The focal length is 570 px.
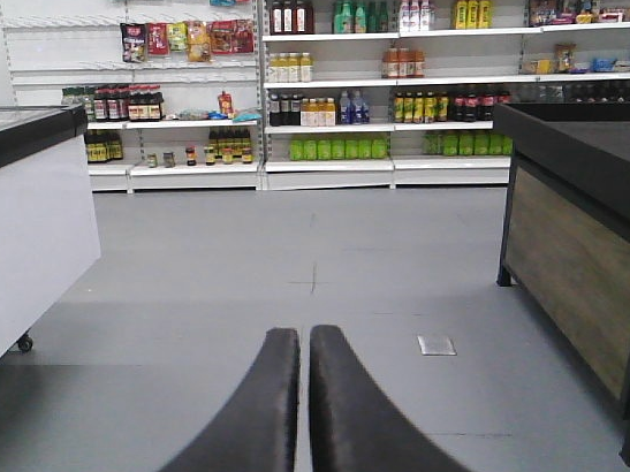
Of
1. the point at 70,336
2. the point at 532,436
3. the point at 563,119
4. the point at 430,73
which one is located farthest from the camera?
the point at 430,73

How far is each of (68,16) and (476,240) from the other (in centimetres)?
314.9

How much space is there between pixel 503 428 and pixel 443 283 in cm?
94.2

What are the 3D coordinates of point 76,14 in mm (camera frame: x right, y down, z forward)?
(-1672, -1557, 3953)

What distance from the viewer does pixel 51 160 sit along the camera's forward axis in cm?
157.8

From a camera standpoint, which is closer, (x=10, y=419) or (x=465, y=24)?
(x=10, y=419)

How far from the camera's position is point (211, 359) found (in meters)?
1.912

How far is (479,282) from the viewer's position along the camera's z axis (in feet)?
8.104

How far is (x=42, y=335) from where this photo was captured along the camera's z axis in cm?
209.0

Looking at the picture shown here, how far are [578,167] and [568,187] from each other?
23.6cm

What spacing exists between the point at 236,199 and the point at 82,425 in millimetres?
2276

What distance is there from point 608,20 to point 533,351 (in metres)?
2.710

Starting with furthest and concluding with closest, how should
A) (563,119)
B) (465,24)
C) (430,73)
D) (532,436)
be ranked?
(430,73) → (465,24) → (563,119) → (532,436)

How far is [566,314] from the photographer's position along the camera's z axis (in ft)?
5.865

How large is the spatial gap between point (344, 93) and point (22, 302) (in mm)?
2904

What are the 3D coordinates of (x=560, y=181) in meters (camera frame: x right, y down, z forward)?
(0.754, -0.169, 1.788)

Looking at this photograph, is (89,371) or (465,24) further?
(465,24)

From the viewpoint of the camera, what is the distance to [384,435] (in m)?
0.078

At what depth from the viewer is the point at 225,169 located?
3912 mm

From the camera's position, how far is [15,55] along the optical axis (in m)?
4.049

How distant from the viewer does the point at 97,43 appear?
4011 millimetres

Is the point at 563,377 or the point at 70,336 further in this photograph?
the point at 70,336

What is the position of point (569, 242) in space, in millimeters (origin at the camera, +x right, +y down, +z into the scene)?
(765, 19, 1752)
